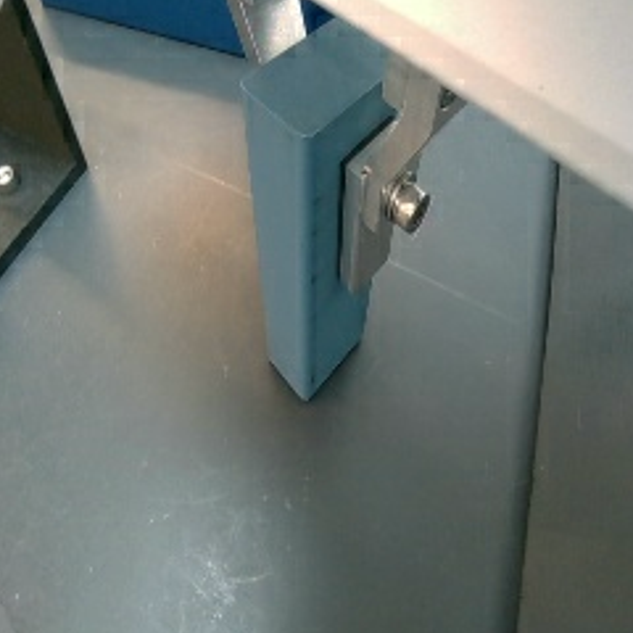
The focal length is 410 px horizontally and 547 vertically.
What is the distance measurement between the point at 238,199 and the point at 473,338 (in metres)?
0.134

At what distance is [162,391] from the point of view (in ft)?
0.584

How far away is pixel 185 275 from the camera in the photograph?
8.01 inches

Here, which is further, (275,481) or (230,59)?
(230,59)

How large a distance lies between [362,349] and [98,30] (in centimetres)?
25.6

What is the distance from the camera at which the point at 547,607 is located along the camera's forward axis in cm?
14.1

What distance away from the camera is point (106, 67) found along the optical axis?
0.267m

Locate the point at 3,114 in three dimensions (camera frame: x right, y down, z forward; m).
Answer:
(-0.170, -0.083, 0.218)

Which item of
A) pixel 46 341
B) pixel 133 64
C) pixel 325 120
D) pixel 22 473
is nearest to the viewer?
pixel 325 120

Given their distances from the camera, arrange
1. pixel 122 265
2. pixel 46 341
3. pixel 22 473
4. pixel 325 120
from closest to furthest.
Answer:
1. pixel 325 120
2. pixel 22 473
3. pixel 46 341
4. pixel 122 265

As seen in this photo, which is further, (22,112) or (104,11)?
(104,11)

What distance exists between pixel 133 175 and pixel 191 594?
16.8cm

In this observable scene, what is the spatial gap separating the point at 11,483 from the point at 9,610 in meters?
0.035

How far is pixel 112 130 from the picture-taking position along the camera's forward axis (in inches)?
9.56

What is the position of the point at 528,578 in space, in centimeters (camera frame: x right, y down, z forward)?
(7.7, 7.1, 15.0)

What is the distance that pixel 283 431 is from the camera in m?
0.175

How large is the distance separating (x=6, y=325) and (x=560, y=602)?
0.240 metres

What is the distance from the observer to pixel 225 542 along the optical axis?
0.510 ft

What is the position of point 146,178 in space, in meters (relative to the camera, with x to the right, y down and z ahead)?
(-0.096, -0.059, 0.229)

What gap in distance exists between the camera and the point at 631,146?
58 millimetres

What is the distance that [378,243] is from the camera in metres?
0.145

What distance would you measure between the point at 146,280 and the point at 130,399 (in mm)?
47
